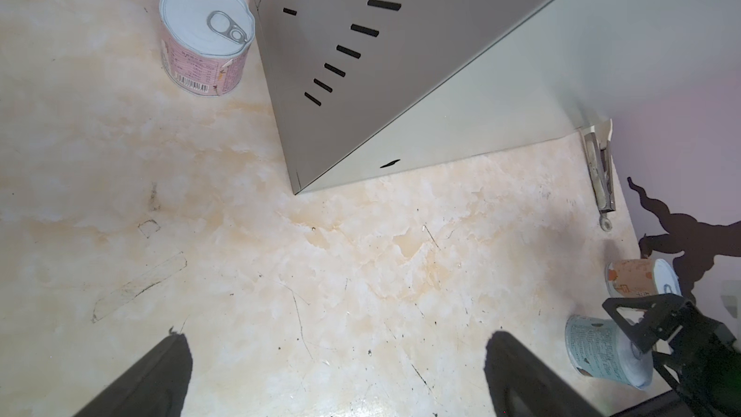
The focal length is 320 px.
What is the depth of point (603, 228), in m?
0.562
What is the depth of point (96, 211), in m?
0.243
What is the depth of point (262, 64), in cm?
34.3
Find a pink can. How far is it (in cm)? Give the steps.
Position in the image: (206, 15)
Opposite edges: (161, 35), (253, 35)
Apparent size = 253 - 161 = 92 px
True size ~ 7.3 cm
Depth = focal length * true size / apparent size = 320 * 7.3 / 92 = 25.4 cm
